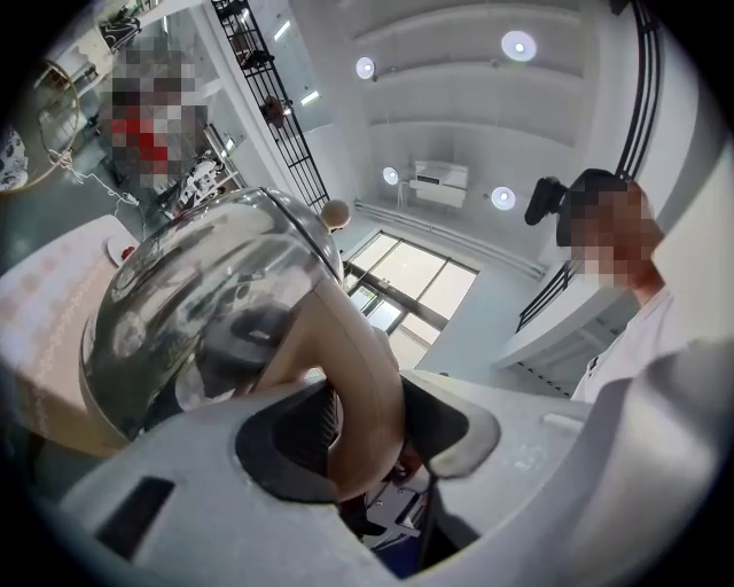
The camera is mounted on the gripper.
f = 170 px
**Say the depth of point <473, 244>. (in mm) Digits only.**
3889

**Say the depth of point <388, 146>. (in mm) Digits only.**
4370

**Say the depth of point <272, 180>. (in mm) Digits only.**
3729

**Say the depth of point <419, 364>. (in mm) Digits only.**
3188

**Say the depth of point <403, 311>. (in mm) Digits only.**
4081

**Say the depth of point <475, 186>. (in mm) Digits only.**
3613

